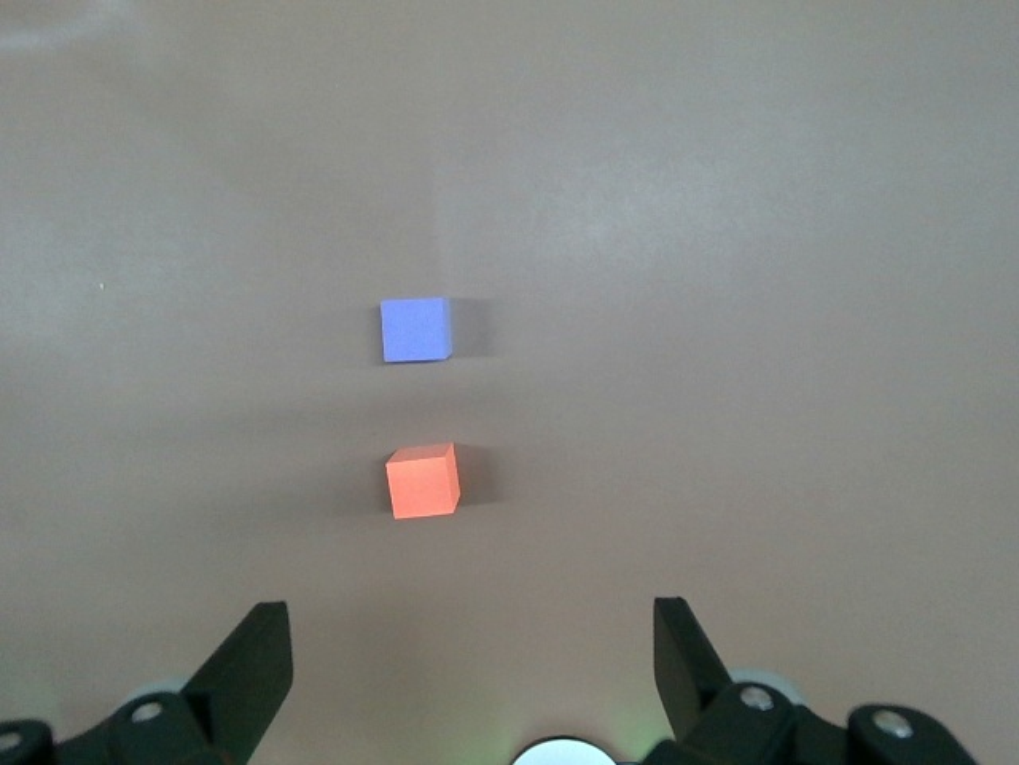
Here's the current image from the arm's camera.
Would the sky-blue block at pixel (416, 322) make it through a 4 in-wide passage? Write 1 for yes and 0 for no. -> 1
